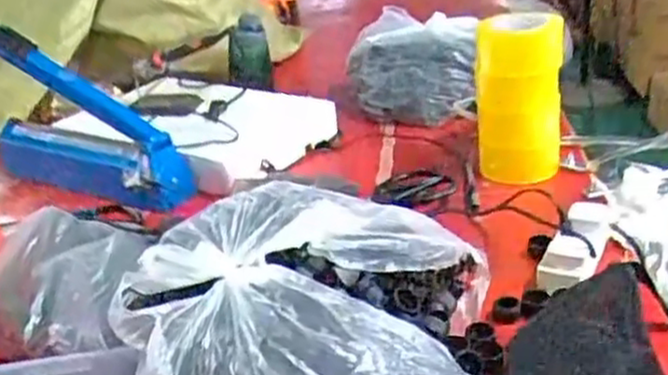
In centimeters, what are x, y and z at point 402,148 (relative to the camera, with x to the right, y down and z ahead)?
(11.1, -6.1, 121.3)

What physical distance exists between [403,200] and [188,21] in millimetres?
712

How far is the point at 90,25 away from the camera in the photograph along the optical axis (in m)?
1.430

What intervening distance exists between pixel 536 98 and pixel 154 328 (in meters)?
0.678

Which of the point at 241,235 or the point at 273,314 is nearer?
the point at 273,314

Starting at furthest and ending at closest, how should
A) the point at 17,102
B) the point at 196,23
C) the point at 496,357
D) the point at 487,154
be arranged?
the point at 196,23, the point at 17,102, the point at 487,154, the point at 496,357

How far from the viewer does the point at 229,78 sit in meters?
1.483

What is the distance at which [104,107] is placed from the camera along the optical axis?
1149 mm

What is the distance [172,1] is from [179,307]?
0.942 m

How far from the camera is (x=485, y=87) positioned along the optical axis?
1086 millimetres

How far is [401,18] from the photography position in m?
1.374

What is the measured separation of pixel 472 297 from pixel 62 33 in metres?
0.957

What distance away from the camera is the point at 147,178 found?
1.105 m

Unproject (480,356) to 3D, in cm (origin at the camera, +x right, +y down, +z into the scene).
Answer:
(14.3, 16.6, 71.4)

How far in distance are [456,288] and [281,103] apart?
62.7 centimetres

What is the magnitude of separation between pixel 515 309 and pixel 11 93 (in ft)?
3.373

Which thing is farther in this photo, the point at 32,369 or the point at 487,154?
the point at 487,154

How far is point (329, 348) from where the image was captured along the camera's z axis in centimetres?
64.4

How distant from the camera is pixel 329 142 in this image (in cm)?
131.4

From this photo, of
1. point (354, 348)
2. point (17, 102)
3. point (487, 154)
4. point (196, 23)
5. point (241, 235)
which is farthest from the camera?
point (196, 23)

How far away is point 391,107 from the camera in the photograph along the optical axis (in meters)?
1.327

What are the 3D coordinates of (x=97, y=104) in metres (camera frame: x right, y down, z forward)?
(-0.353, -0.121, 1.153)

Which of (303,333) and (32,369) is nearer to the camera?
(303,333)
